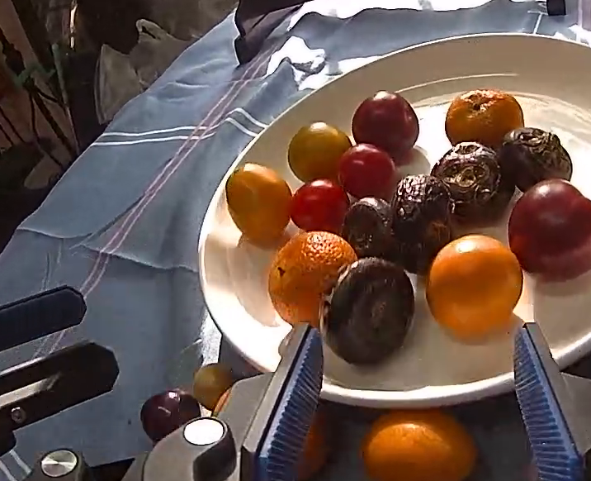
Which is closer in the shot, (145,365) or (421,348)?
(421,348)

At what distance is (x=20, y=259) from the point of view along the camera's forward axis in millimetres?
440

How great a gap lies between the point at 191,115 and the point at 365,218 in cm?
31.6

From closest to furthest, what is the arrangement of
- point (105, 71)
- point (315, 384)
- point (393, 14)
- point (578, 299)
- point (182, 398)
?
point (315, 384), point (578, 299), point (182, 398), point (393, 14), point (105, 71)

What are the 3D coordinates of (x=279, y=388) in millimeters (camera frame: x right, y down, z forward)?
(-4, 29, 97)

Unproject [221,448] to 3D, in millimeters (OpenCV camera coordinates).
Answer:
(-14, 35, 81)

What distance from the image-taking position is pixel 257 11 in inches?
22.45

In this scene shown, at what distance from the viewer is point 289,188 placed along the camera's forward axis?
286mm

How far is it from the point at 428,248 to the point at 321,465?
9.8 centimetres

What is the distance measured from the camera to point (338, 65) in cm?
44.2

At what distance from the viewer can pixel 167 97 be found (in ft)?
1.764

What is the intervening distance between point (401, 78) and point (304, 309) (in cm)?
19.1

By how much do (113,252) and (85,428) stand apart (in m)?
0.149

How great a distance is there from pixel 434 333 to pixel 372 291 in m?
0.037

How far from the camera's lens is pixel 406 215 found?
0.205 meters

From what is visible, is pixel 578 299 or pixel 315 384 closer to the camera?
pixel 315 384

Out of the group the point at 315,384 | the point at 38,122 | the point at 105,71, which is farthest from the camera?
the point at 38,122

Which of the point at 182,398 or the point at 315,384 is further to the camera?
the point at 182,398

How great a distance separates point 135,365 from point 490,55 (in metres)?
0.293

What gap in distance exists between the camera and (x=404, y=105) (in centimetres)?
27.6

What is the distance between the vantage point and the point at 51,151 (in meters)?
2.280

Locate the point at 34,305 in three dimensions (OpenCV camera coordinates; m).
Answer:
(-0.120, 0.030, 0.208)

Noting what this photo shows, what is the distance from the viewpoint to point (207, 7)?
4.090 ft
